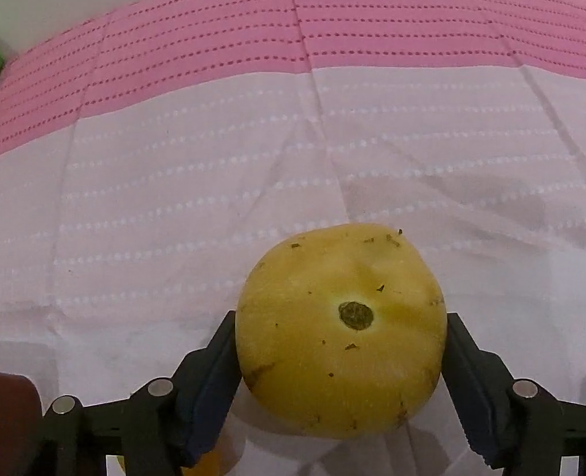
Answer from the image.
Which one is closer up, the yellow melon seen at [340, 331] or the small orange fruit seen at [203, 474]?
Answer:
yellow melon
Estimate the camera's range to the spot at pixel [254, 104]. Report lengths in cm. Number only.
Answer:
17.7
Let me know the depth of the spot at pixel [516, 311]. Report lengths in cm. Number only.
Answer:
12.4
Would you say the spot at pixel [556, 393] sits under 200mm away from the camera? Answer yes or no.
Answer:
Yes.
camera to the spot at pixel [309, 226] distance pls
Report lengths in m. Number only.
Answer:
0.148
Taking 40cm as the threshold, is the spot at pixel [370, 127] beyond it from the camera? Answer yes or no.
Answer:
No.
